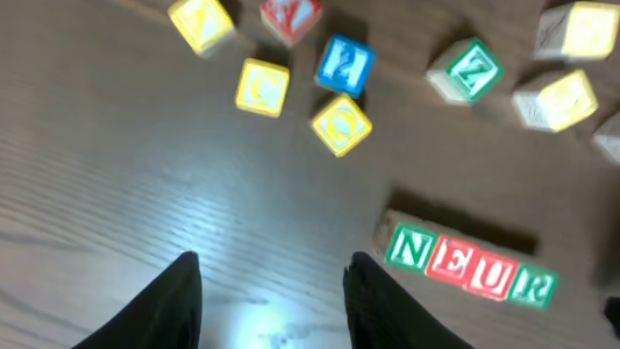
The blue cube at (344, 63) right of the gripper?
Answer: Yes
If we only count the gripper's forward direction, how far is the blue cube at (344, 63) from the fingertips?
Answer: About 17 centimeters
